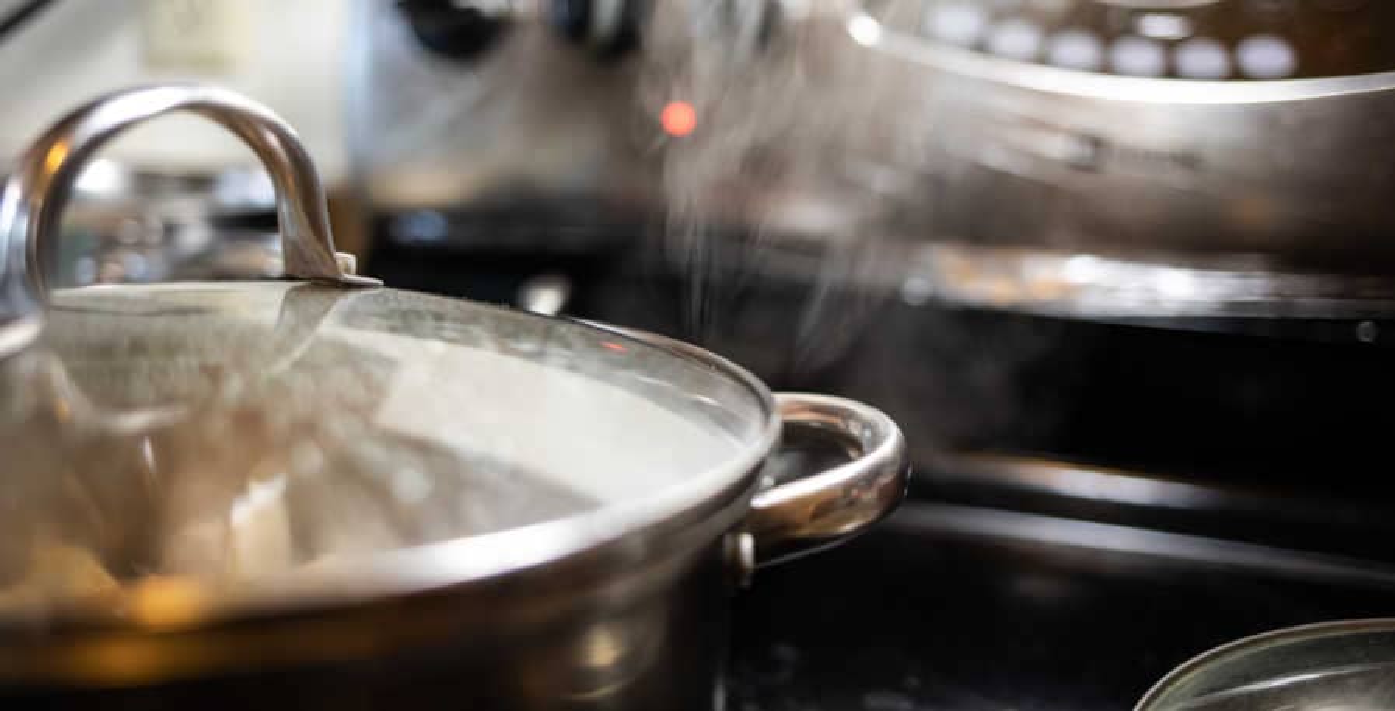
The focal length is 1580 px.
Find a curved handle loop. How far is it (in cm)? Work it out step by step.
Pixel: (832, 487)
Edges: (764, 565), (882, 413)
Size in the image = √((882 − 764)² + (565 − 413)²) = 192 px
Physical size ≈ 7.0 cm
Distance from the camera = focal length × physical size / size in the image = 1580 × 7.0 / 192 = 57.6 cm
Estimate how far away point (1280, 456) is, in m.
0.837
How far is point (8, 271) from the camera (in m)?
0.544
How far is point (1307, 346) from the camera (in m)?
0.816
